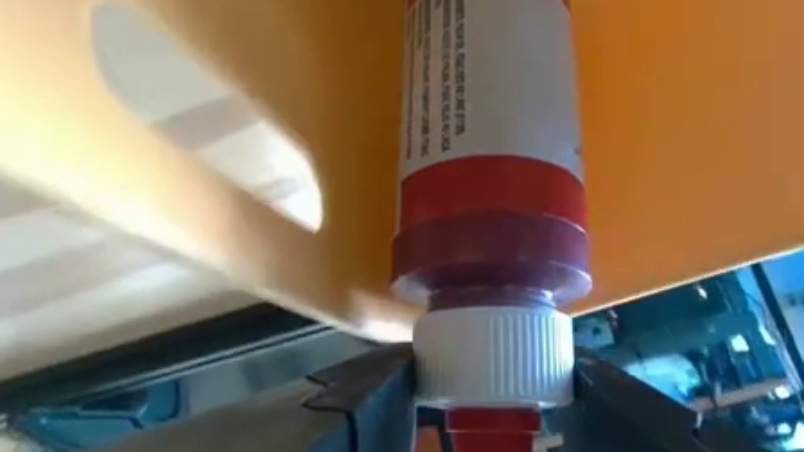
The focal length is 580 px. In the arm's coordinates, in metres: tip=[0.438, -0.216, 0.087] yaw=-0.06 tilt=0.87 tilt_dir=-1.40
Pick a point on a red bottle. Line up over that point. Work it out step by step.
Red bottle: at (490, 160)
Where the gripper would land: (379, 6)
Error right in the picture ≈ 0.006 m
Error up in the picture ≈ 0.026 m, after correcting for the viewing angle (in raw pixels, the point is below the landing spot)
Picture right, in the arm's axes = (cos(yaw), sin(yaw)) = (cos(-0.06), sin(-0.06)) = (0.998, -0.060)
Picture up, in the arm's axes = (-sin(yaw), cos(yaw)) = (0.060, 0.998)
Move = error right × picture right + error up × picture up = 0.006 × (0.998, -0.060) + 0.026 × (0.060, 0.998) = (0.008, 0.026) m
Target = tip + move = (0.438, -0.216) + (0.008, 0.026) = (0.446, -0.190) m
Distance to move = √(0.008² + 0.026²) = 0.027 m
Lined up before moving (within 0.02 m)? 0.027 ≥ 0.02, so no
